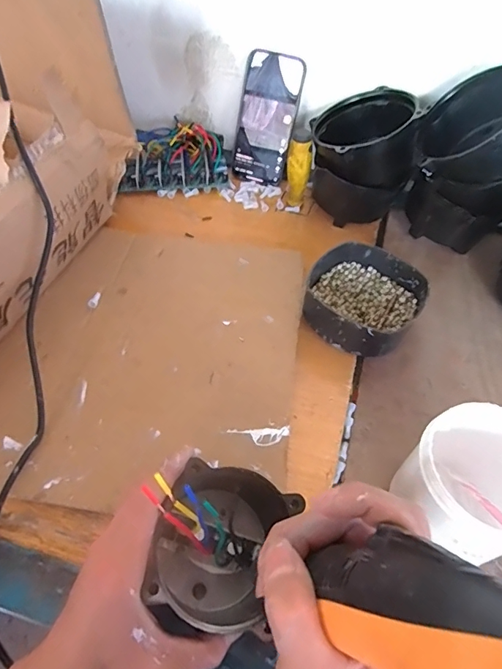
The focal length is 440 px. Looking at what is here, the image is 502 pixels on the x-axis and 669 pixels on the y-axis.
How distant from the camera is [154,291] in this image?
509mm

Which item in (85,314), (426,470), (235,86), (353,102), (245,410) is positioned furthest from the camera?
(235,86)

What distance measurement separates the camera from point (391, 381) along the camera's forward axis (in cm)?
47.2

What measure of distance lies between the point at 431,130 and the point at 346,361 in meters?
0.313

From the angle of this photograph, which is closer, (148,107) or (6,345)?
(6,345)

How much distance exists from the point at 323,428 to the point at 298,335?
0.105 meters

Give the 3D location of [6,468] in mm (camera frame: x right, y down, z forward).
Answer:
(-206, 113, 372)

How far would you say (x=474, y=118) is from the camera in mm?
524

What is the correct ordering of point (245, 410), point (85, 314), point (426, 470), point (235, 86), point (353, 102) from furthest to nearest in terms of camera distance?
point (235, 86) → point (353, 102) → point (85, 314) → point (245, 410) → point (426, 470)

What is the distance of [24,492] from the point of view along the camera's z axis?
0.360m

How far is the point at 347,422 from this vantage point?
433mm

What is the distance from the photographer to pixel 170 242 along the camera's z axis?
56.4 centimetres

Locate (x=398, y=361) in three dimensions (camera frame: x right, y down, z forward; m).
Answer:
(0.162, 0.030, 0.487)

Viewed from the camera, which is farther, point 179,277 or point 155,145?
point 155,145

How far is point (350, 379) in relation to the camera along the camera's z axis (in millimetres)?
457

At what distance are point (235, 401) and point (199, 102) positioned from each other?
0.490 meters

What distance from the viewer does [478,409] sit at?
328mm

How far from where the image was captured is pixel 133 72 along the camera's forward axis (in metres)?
0.648

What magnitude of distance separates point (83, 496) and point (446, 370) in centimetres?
38.3

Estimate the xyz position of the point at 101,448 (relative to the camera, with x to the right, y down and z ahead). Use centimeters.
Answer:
(-13.1, 10.0, 38.9)

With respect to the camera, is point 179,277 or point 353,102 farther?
point 353,102

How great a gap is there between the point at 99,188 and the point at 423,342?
1.353 feet

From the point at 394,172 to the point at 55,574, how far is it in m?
0.548
